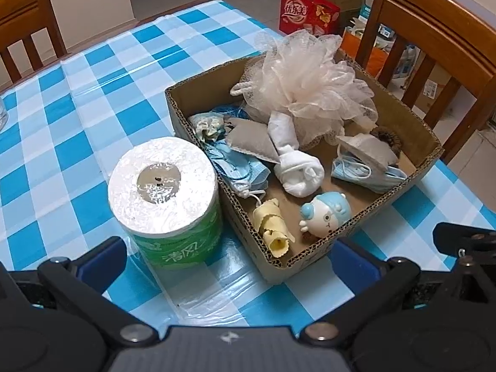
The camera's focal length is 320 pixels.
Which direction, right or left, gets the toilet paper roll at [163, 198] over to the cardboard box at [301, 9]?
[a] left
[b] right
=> b
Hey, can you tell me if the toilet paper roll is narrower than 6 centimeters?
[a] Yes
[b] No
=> b
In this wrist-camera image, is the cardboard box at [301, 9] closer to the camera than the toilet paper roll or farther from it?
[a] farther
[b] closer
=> a
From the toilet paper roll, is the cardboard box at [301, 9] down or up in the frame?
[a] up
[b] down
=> a
